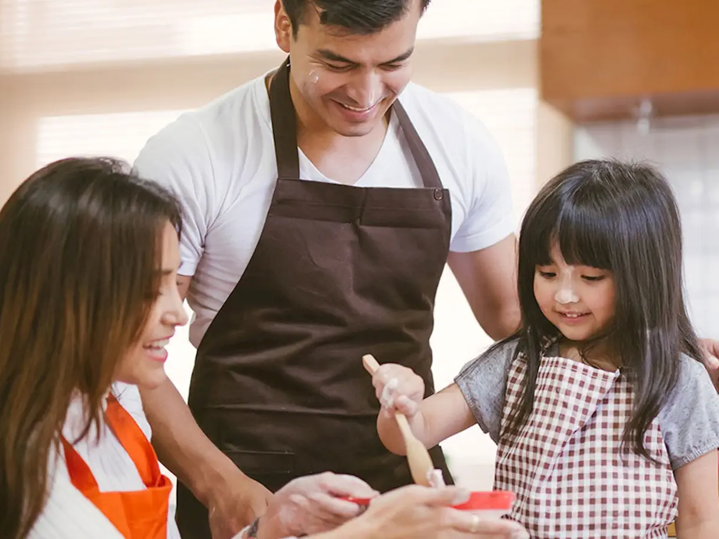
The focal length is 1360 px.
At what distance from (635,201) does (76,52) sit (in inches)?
108

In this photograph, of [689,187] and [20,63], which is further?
[20,63]

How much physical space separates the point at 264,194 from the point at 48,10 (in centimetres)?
252

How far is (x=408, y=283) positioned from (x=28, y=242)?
2.13 feet

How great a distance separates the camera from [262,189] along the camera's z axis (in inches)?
66.3

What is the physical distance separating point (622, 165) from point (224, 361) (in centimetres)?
56

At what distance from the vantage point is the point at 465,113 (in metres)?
1.89

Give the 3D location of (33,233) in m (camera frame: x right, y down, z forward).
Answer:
(-0.29, -0.03, 1.23)

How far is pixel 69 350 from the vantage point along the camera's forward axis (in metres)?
1.23

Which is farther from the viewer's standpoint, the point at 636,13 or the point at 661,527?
the point at 636,13

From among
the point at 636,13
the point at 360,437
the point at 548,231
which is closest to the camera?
the point at 548,231

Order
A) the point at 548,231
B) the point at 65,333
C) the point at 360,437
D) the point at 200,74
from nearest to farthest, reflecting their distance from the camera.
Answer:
the point at 65,333 < the point at 548,231 < the point at 360,437 < the point at 200,74

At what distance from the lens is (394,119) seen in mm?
1779

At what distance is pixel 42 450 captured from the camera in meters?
1.19

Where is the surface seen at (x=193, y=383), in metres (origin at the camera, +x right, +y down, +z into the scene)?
(-0.22, 0.15, 1.79)

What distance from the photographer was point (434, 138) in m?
1.80

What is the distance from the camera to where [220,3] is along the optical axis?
3812 millimetres

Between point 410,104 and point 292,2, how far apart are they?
274 mm

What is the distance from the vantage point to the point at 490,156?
184 cm

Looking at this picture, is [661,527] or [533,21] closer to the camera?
[661,527]

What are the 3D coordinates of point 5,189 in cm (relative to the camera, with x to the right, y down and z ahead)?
(-102, -23, 397)

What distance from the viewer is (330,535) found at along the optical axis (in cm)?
121

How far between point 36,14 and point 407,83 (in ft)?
8.55
